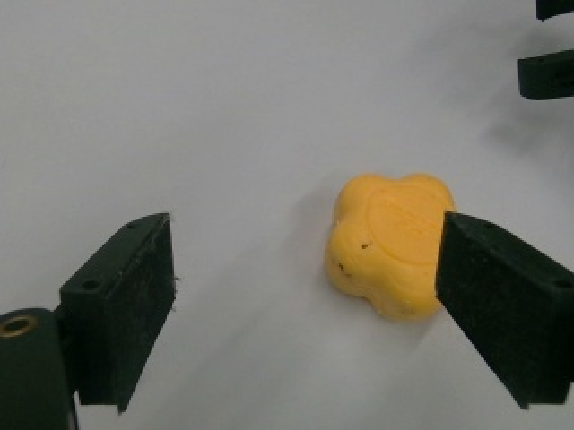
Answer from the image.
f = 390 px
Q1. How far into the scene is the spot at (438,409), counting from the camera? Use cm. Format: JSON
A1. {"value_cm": 15.7}

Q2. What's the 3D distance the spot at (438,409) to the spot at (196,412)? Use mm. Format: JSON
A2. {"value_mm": 95}

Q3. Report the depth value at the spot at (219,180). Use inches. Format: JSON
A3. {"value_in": 8.0}

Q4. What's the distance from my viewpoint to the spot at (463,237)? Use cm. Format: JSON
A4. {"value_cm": 9.0}

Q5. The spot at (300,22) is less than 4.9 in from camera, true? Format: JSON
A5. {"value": false}

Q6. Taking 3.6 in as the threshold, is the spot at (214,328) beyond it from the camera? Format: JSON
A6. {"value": true}

